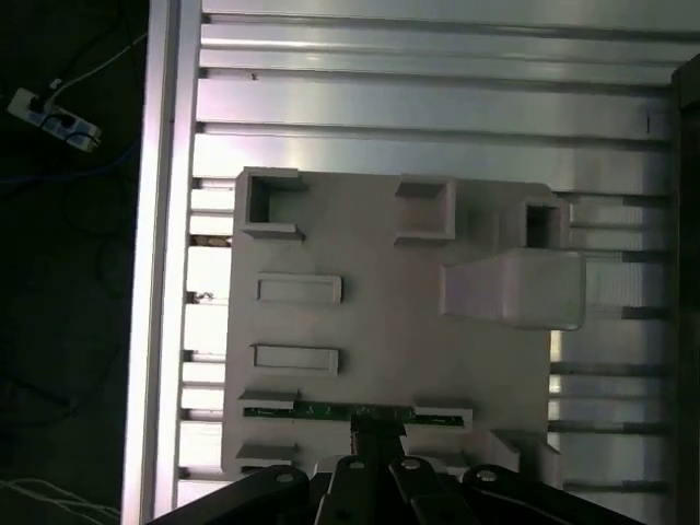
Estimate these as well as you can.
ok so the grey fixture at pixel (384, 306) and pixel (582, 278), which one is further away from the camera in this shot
The grey fixture at pixel (384, 306) is the more distant one.
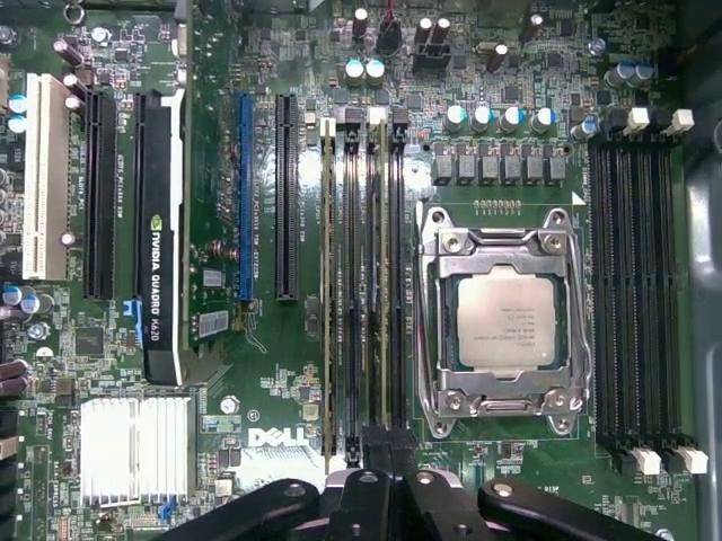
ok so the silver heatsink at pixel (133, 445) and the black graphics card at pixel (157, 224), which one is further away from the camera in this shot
The silver heatsink is the more distant one.
